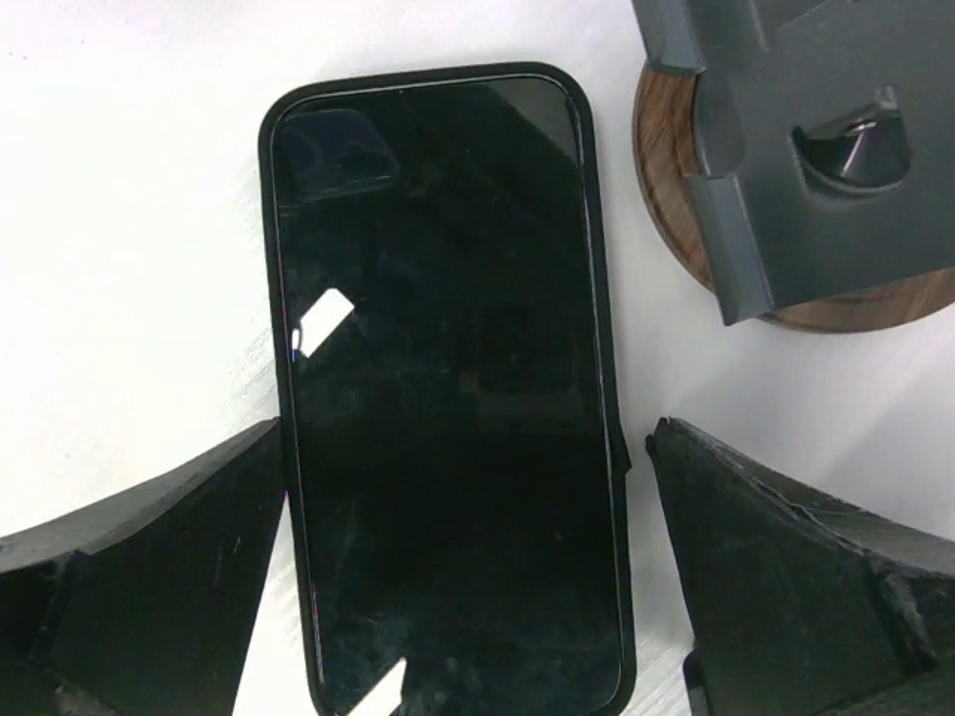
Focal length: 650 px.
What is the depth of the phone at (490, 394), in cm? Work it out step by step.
True span ~ 7.8 cm
Endpoints: (282, 412), (613, 384)
Apparent span = sqrt((613 - 282)**2 + (412 - 384)**2) = 332 px
Distance = focal length * true span / apparent span = 650 * 7.8 / 332 = 15.3 cm
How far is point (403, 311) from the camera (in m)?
0.150
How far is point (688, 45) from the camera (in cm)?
10.8
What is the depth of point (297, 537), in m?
0.153
